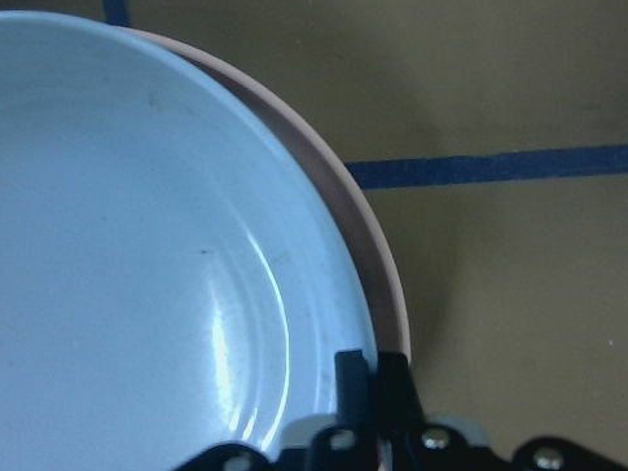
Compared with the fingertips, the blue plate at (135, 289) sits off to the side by 75 mm to the left.
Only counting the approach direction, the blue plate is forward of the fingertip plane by 39 mm.
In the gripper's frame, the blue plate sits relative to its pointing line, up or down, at 17 mm up.
